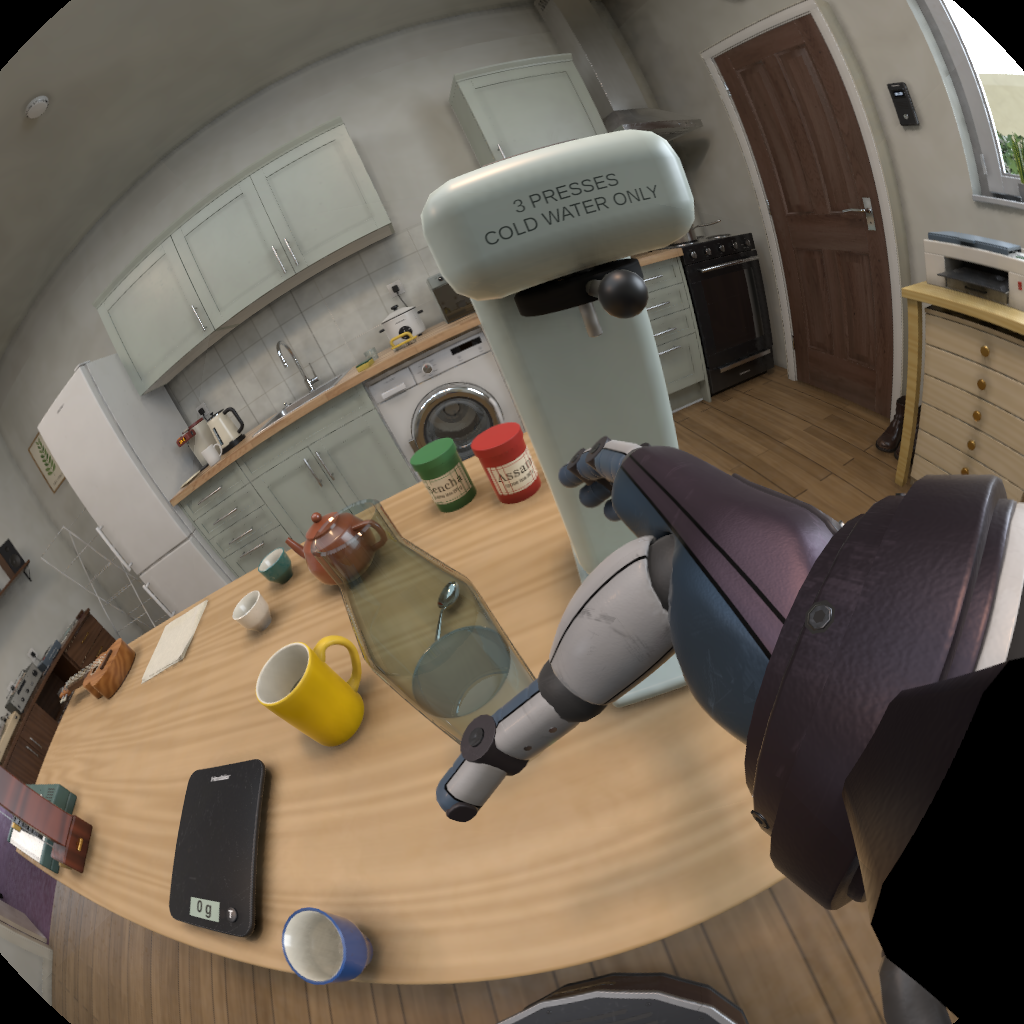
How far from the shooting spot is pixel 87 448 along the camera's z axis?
1.33 m

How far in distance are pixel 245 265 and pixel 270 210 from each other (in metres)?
0.31

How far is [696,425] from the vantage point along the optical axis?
2.00m

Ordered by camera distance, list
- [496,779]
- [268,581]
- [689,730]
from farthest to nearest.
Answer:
1. [268,581]
2. [689,730]
3. [496,779]

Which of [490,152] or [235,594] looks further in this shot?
[490,152]

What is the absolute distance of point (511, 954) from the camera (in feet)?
0.52

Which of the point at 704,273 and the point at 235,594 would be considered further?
the point at 704,273

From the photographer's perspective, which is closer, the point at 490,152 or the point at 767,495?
the point at 767,495

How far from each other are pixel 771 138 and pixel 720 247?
715 millimetres

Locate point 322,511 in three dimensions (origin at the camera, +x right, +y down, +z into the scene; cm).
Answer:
(-99.4, -0.3, 198.0)

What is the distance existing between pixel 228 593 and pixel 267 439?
48.12 inches

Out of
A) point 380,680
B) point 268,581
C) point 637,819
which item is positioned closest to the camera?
point 637,819

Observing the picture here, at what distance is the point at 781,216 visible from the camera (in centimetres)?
137.9

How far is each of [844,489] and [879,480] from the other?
0.617 ft

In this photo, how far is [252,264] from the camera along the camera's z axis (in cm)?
148.5

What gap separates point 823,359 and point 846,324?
0.30m

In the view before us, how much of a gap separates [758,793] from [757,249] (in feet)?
9.16

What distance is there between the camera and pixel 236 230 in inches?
53.72

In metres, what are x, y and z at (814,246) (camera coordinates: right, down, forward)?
(1.490, -1.307, 1.307)

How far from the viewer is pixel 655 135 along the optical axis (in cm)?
11.0

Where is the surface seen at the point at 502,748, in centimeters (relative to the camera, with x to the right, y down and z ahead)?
(-0.2, 5.9, 9.0)

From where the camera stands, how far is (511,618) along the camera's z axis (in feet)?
1.40

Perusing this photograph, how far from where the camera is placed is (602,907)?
0.17 metres
